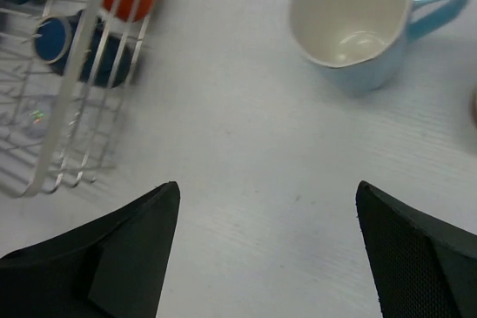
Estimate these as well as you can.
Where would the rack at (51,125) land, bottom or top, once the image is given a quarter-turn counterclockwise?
bottom
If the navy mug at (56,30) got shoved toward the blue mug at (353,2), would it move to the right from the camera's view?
yes
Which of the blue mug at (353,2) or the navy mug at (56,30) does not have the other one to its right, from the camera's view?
the blue mug
